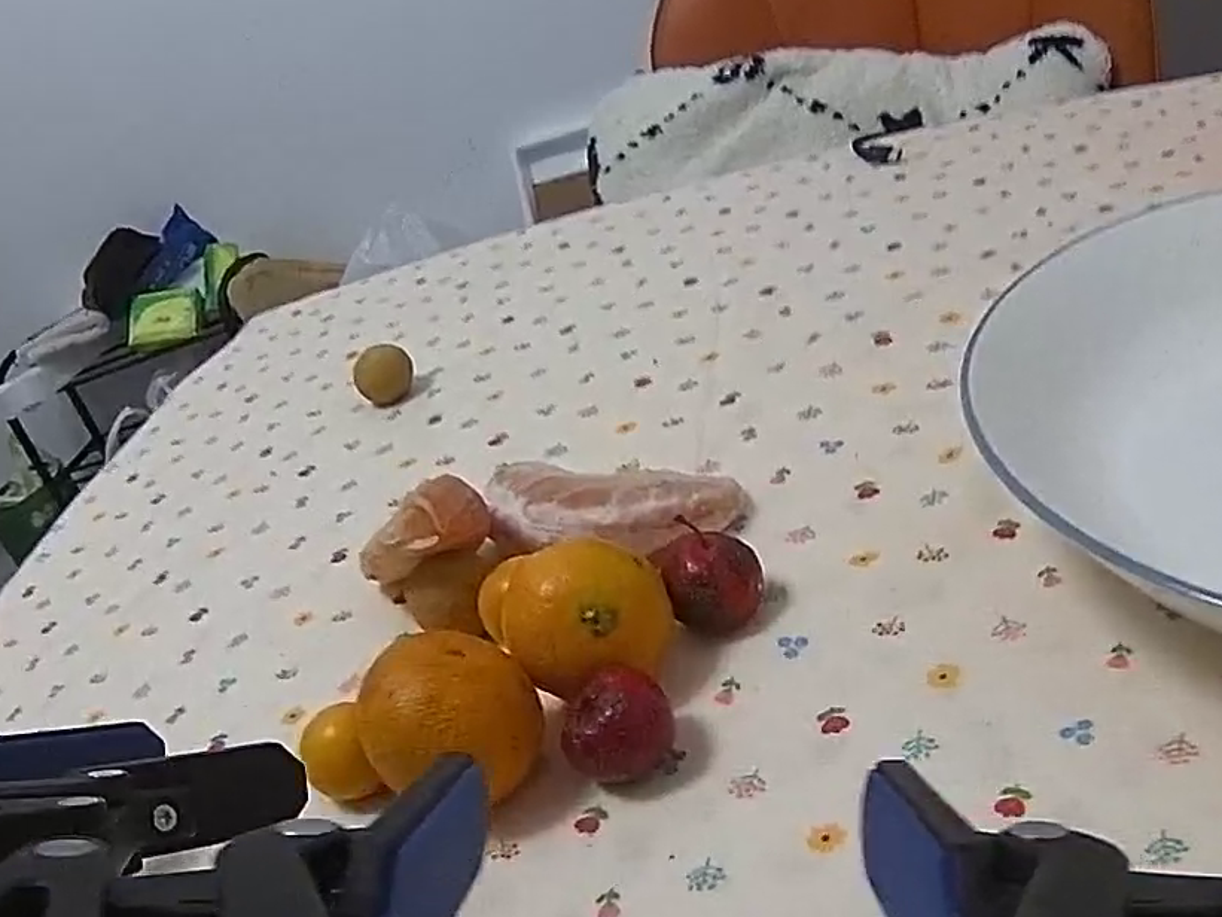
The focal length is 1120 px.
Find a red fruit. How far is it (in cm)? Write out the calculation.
Pixel: (619, 721)
Edges: (580, 772), (657, 685)
Apparent size = √((657 − 580)² + (772 − 685)²) = 116 px
Actual size ≈ 2.5 cm
Distance from the camera = focal length × actual size ÷ apparent size = 1120 × 2.5 ÷ 116 = 24.1 cm
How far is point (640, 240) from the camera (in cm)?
54.0
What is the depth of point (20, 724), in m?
0.341
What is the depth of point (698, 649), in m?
0.272
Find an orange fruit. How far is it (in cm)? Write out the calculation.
Pixel: (436, 694)
Edges: (357, 701), (541, 728)
Apparent size = √((541 − 357)² + (728 − 701)²) = 186 px
Actual size ≈ 4.1 cm
Distance from the camera = focal length × actual size ÷ apparent size = 1120 × 4.1 ÷ 186 = 24.7 cm
